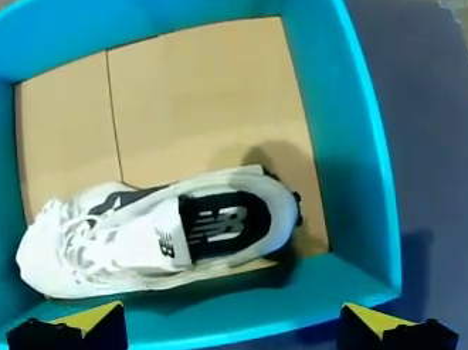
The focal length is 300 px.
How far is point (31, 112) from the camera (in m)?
0.30
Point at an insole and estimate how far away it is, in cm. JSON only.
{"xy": [221, 223], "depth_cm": 27.2}
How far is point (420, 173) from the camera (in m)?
0.33
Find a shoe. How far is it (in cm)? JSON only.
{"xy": [121, 240], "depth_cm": 22.8}
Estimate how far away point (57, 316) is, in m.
0.25
